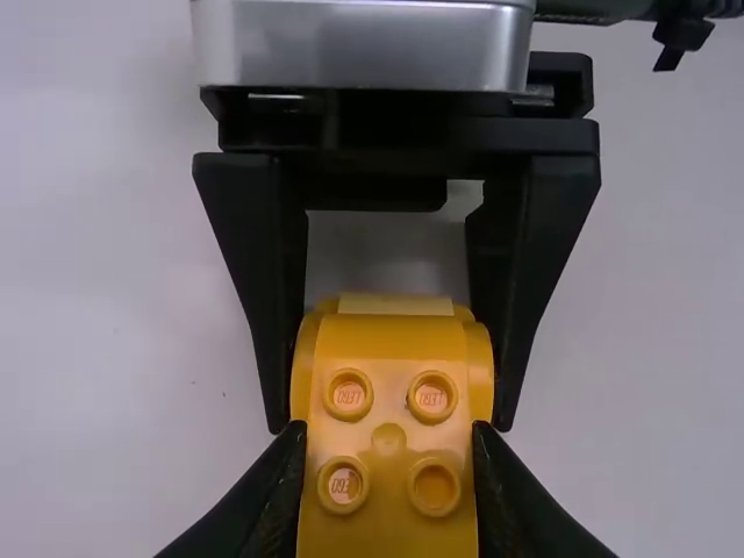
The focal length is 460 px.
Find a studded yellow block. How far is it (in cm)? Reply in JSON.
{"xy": [388, 401], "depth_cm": 9.0}
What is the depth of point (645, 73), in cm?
23.2
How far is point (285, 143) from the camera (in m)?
0.10
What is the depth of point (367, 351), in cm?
9.5
